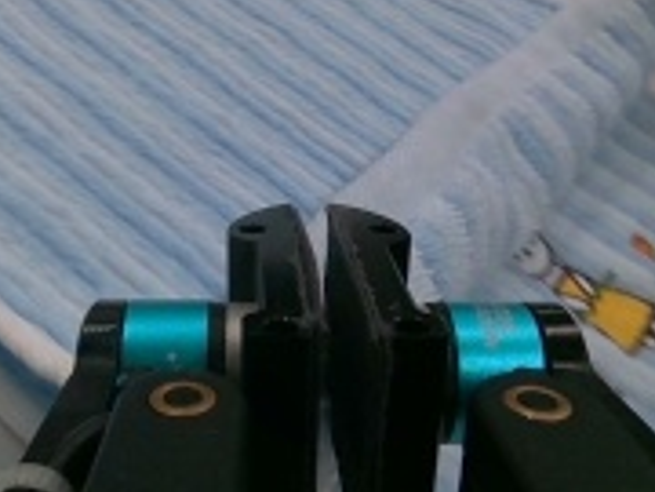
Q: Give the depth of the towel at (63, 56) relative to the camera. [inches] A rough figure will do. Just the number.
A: 8
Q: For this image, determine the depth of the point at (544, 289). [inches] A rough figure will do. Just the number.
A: 8
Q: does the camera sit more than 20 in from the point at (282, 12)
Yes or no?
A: No.
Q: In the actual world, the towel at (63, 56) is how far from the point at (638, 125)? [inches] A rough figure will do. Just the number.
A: 8
